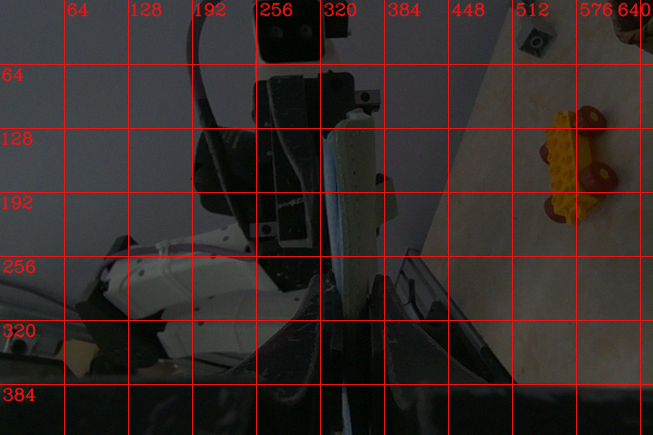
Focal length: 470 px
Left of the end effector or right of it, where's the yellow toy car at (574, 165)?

Right.

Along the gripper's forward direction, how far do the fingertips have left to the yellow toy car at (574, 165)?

8.0 in.

